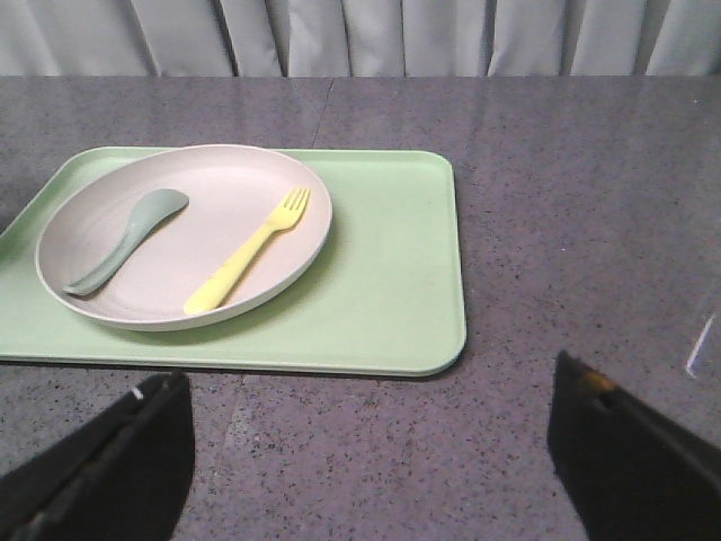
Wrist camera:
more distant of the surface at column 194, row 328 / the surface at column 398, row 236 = the surface at column 398, row 236
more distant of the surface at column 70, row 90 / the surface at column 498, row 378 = the surface at column 70, row 90
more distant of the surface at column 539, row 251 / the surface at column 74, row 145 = the surface at column 74, row 145
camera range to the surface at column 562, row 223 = 469 millimetres
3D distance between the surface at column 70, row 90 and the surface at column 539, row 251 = 615 millimetres
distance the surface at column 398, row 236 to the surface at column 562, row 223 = 139 millimetres
